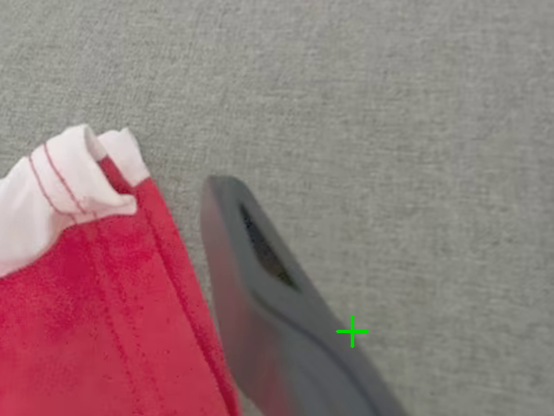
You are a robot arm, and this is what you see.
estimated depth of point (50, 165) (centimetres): 16.8
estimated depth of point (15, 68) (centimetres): 20.0
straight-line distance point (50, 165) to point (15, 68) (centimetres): 5.2
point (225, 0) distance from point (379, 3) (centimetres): 4.3
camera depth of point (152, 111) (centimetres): 18.7
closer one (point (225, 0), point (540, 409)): point (540, 409)
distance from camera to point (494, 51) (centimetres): 19.0
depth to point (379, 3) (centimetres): 20.1
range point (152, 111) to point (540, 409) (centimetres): 11.1
